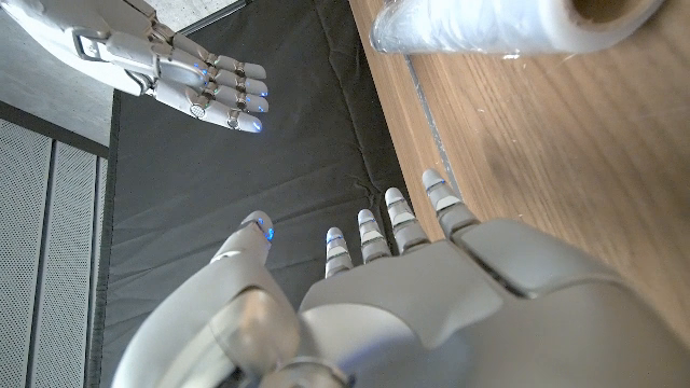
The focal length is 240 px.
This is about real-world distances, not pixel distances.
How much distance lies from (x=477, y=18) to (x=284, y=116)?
0.612 m

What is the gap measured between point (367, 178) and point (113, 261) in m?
0.732

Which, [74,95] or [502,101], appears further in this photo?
[74,95]

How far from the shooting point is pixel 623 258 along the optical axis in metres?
0.116

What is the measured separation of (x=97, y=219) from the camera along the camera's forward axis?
49.03 inches

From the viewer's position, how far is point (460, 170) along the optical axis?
262 mm

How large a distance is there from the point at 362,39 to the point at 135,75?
56.2 centimetres

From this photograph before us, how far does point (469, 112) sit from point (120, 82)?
12.15 inches

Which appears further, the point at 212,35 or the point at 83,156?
the point at 83,156

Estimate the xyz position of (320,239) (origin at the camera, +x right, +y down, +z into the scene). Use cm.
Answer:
(-4.6, 8.6, 57.3)

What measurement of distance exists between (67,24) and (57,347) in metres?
1.420

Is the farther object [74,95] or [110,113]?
[110,113]

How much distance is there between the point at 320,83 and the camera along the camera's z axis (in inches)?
26.18

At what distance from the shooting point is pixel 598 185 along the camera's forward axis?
0.389 ft

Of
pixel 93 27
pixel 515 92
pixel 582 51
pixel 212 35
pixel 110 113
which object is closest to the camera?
pixel 582 51

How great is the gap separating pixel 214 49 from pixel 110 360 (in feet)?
2.804

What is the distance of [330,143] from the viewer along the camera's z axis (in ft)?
2.041

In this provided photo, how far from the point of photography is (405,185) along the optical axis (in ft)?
1.895

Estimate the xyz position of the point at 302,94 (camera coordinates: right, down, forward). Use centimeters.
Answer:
(-10.4, -27.1, 66.7)

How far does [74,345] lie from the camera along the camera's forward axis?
3.382ft

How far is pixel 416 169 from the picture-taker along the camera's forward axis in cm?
43.0

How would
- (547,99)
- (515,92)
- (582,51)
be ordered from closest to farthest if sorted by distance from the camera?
(582,51) < (547,99) < (515,92)

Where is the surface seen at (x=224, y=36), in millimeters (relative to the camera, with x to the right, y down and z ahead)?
(-372, -489, 777)
